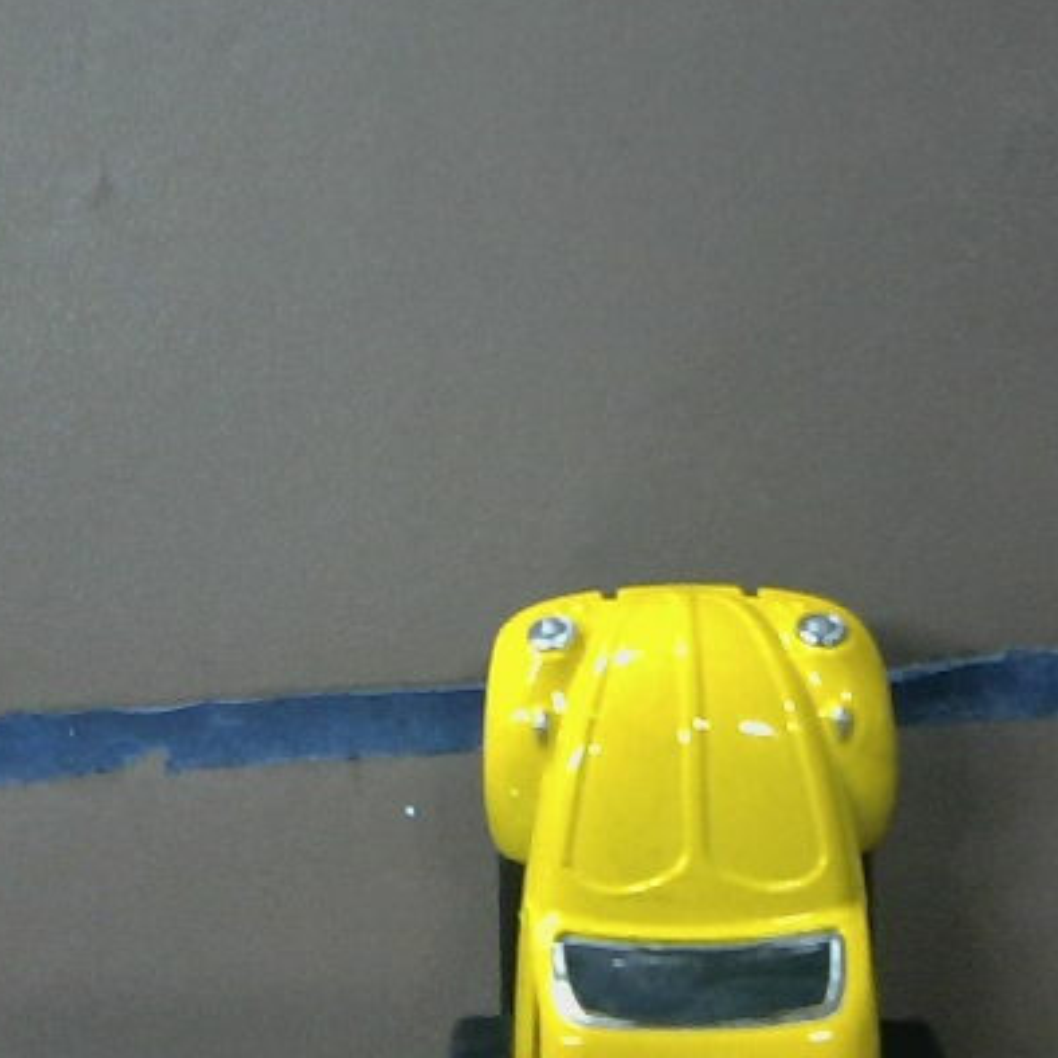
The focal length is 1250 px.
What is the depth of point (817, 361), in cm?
17.5
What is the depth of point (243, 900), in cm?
17.4
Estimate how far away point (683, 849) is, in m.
0.12
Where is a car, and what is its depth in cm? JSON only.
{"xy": [694, 774], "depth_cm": 12.5}
